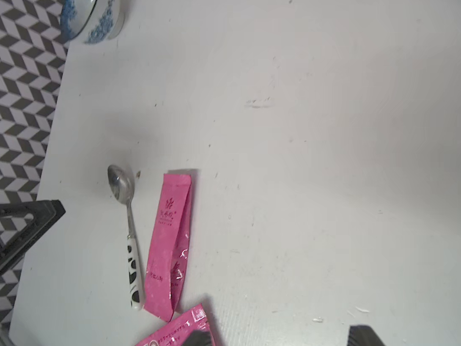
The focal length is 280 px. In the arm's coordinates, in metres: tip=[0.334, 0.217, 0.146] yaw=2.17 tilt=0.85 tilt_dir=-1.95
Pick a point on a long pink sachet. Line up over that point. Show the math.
Long pink sachet: pixel (166, 272)
Going straight down, the gripper lands at: (354, 283)
Gap right in the image: about -0.186 m
Gap up in the image: about -0.006 m (measured parallel to the ground, though from here the point appears above the landing spot)
Image right, in the arm's axes = (cos(yaw), sin(yaw)) = (cos(2.17), sin(2.17)) = (-0.564, 0.826)
Image up, in the arm's axes = (-sin(yaw), cos(yaw)) = (-0.826, -0.564)
Move = gap right * image right + gap up * image up = -0.186 * (-0.564, 0.826) + (-0.006) * (-0.826, -0.564) = (0.110, -0.150) m
Target = tip + move = (0.334, 0.217) + (0.110, -0.150) = (0.444, 0.067) m
Length of the move = sqrt(0.110^2 + (-0.150)^2) = 0.186 m
Lined up already (within 0.02 m)? 0.186 >= 0.02, so no
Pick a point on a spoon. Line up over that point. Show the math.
Spoon: pixel (120, 182)
Going straight down, the gripper lands at: (354, 283)
Gap right in the image: about -0.286 m
Gap up in the image: about 0.091 m
Image right, in the arm's axes = (cos(yaw), sin(yaw)) = (cos(2.17), sin(2.17)) = (-0.564, 0.826)
Image up, in the arm's axes = (-sin(yaw), cos(yaw)) = (-0.826, -0.564)
Move = gap right * image right + gap up * image up = -0.286 * (-0.564, 0.826) + 0.091 * (-0.826, -0.564) = (0.086, -0.288) m
Target = tip + move = (0.334, 0.217) + (0.086, -0.288) = (0.420, -0.071) m
Length of the move = sqrt(0.086^2 + (-0.288)^2) = 0.301 m
Lined up already (within 0.02 m)? 0.301 >= 0.02, so no
